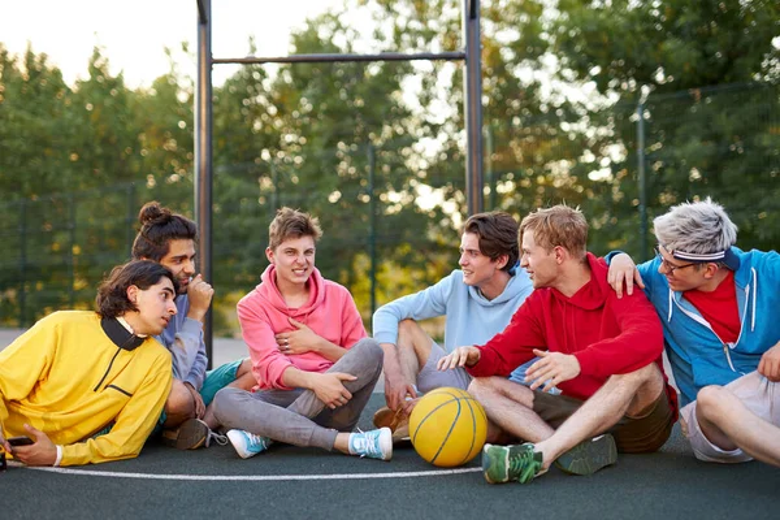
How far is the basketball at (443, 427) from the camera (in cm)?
330.9
